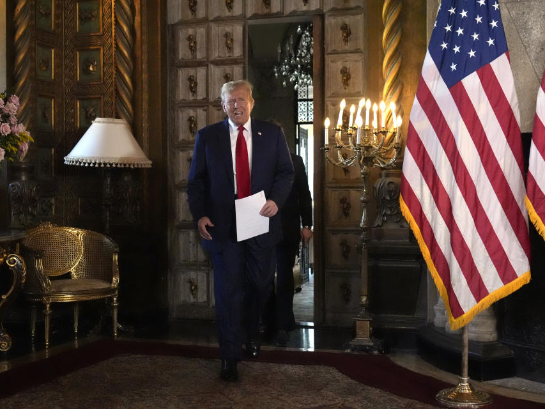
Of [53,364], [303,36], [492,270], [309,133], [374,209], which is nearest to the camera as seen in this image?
[492,270]

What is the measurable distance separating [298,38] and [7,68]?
124 inches

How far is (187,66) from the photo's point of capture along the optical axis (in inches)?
248

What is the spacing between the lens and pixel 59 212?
6128 millimetres

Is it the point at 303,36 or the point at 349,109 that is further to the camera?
the point at 303,36

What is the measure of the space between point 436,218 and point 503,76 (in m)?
0.78

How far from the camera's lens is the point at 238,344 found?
4035mm

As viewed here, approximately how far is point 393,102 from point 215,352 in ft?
6.85

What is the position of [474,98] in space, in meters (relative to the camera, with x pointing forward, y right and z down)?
(3.55, 1.01, -0.53)

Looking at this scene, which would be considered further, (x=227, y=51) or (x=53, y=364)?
(x=227, y=51)

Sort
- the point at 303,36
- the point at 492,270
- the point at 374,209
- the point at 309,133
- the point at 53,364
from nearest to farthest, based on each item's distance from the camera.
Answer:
the point at 492,270 → the point at 53,364 → the point at 374,209 → the point at 303,36 → the point at 309,133

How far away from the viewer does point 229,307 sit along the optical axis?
400 cm

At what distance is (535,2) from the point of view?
13.6 feet

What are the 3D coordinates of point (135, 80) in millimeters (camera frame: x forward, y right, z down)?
(6213, -1202, -1088)

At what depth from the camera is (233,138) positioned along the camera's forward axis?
422 cm

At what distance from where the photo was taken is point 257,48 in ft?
26.7

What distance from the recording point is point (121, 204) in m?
6.05

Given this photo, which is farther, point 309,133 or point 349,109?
point 309,133

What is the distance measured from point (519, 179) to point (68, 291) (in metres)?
3.16

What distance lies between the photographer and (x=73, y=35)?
624 centimetres

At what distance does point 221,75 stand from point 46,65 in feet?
4.90

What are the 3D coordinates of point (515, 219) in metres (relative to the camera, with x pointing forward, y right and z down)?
(3.49, 1.20, 0.07)

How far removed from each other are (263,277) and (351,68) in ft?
7.83
